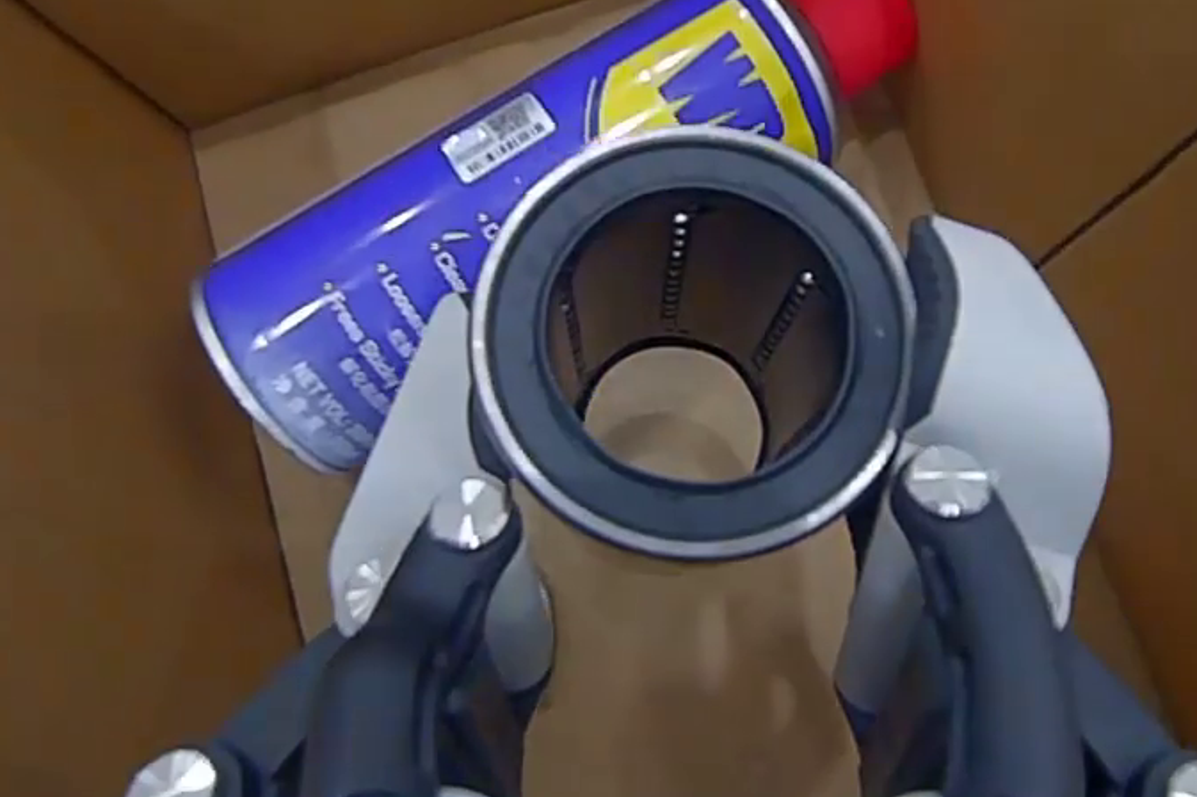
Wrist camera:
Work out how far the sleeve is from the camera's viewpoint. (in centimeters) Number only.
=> 9.7
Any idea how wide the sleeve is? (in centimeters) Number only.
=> 5.1
